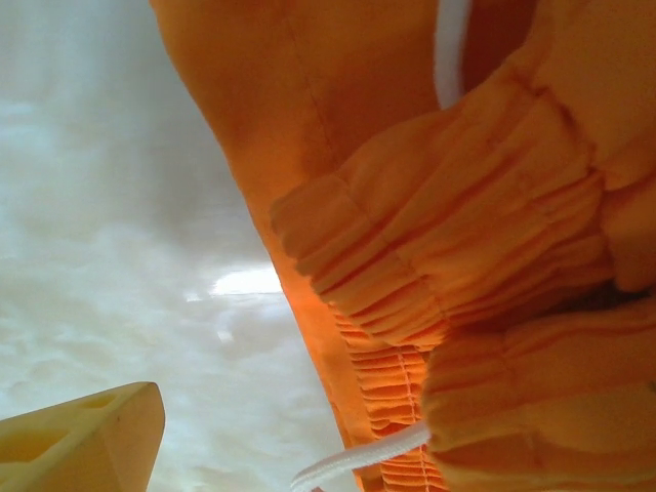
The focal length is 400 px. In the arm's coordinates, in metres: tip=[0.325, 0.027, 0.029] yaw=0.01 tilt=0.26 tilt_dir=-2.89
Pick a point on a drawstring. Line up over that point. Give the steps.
Drawstring: at (359, 458)
Going straight down, the gripper lands at: (344, 359)
Offset right in the picture: about 0.008 m
Offset up in the picture: about -0.018 m
Picture right, in the arm's axes = (cos(yaw), sin(yaw)) = (cos(0.01), sin(0.01)) = (1.000, 0.010)
Picture up, in the arm's axes = (-sin(yaw), cos(yaw)) = (-0.010, 1.000)
Move = offset right * picture right + offset up * picture up = 0.008 * (1.000, 0.010) + (-0.018) * (-0.010, 1.000) = (0.008, -0.018) m
New position = tip + move = (0.325, 0.027) + (0.008, -0.018) = (0.333, 0.009) m
Length of the move = sqrt(0.008^2 + (-0.018)^2) = 0.01970 m
Lined up before the move (within 0.02 m)? 0.01970 < 0.02, so yes
